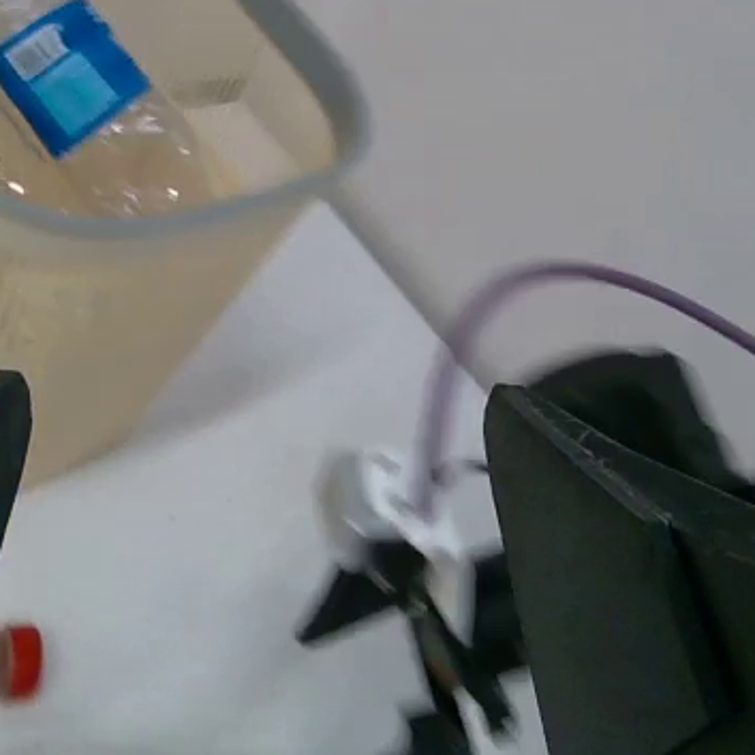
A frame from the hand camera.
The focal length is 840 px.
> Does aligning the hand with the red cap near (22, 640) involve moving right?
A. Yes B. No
B.
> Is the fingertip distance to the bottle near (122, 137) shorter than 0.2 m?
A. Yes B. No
B.
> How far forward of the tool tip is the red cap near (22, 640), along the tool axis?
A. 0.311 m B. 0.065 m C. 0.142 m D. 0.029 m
B.
